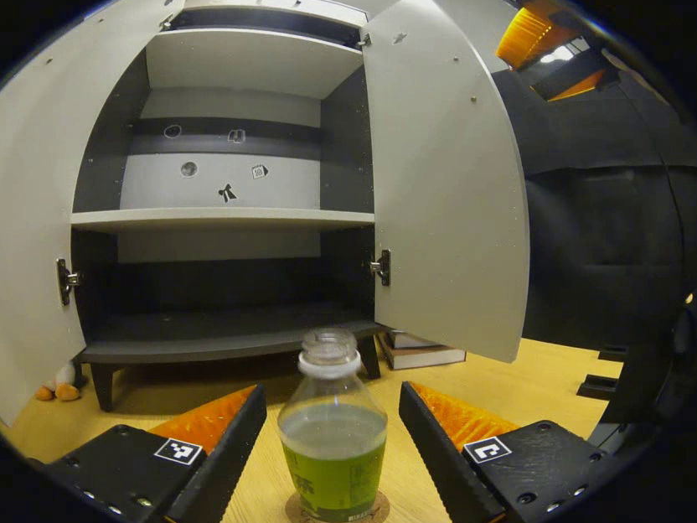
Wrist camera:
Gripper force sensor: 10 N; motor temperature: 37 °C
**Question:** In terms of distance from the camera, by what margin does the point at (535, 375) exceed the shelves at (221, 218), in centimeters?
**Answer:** 5.6

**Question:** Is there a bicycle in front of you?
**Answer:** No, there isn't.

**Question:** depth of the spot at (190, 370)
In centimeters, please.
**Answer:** 42.5

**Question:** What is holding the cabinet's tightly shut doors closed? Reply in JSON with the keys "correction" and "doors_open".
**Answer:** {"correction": "The cabinet doors are not shut; they are standing open.", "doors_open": true}

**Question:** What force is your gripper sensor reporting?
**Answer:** 10 N

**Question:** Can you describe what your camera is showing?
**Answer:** A clear plastic bottle with a green label stands between two gripper fingers on a wood-toned surface, with an open grey and white cabinet behind it.

